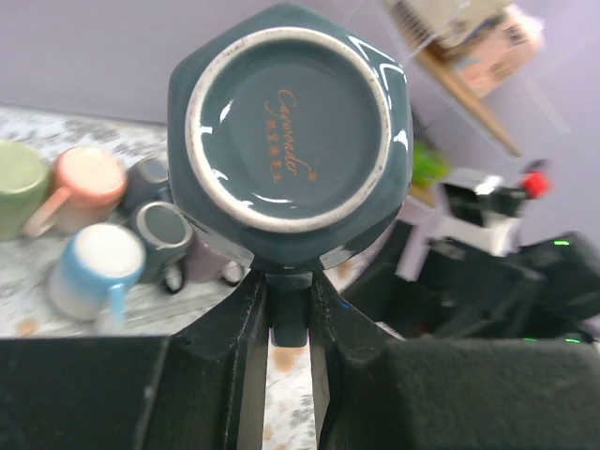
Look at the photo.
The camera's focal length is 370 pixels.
Is the green mug at [23, 169] lost if only the right half of the frame is kept?
A) no
B) yes
Answer: B) yes
To bring the green mug at [23, 169] to the middle of the view, should the image content be dragged left or right?
A) left
B) right
Answer: B) right
